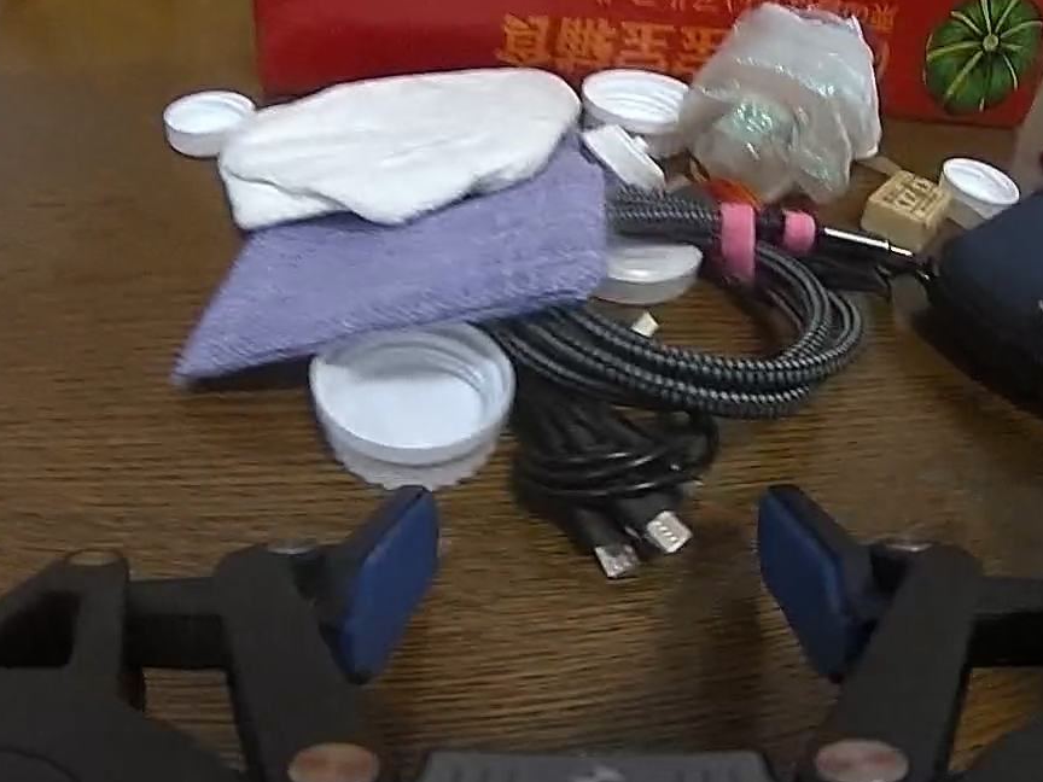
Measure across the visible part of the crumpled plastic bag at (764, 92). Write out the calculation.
True size ≈ 5.9 cm
Opposite edges: (701, 68), (879, 138)
Size in pixels = √((879 - 701)² + (138 - 68)²) = 191 px
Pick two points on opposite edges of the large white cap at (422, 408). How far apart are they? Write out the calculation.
True size ≈ 4.0 cm
Opposite edges: (318, 422), (514, 396)
Size in pixels = √((514 - 318)² + (422 - 396)²) = 198 px
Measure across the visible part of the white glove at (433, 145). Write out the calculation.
True size ≈ 10.6 cm
Opposite edges: (220, 171), (574, 129)
Size in pixels = √((574 - 220)² + (171 - 129)²) = 356 px
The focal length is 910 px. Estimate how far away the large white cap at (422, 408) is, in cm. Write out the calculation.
Depth = focal length × true size / size in pixels = 910 × 4.0 / 198 = 18.4 cm
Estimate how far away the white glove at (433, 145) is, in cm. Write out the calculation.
Depth = focal length × true size / size in pixels = 910 × 10.6 / 356 = 27.1 cm
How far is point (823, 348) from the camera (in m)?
0.19
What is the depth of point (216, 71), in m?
0.32
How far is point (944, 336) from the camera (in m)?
0.24
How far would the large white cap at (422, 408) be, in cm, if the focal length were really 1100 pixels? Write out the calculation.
Depth = focal length × true size / size in pixels = 1100 × 4.0 / 198 = 22.2 cm
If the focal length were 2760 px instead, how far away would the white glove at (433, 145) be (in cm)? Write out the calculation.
Depth = focal length × true size / size in pixels = 2760 × 10.6 / 356 = 82.2 cm
